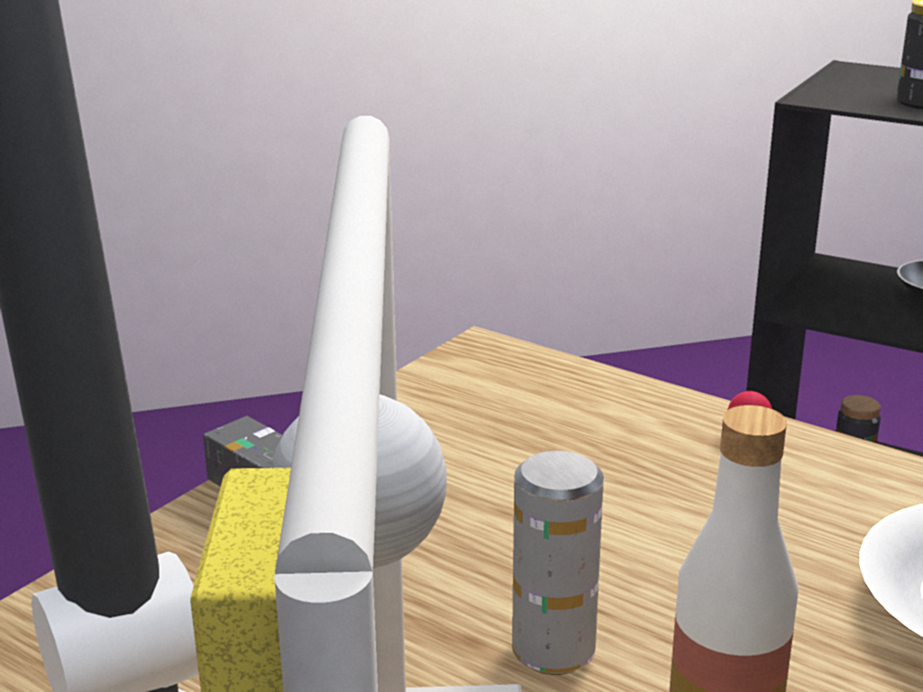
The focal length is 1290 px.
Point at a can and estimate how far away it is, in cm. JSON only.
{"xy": [556, 561], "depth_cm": 76.2}
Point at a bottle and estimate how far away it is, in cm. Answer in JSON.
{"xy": [738, 570], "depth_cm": 62.8}
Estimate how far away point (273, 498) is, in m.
0.345
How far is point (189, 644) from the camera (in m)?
0.663
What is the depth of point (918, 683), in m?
0.793
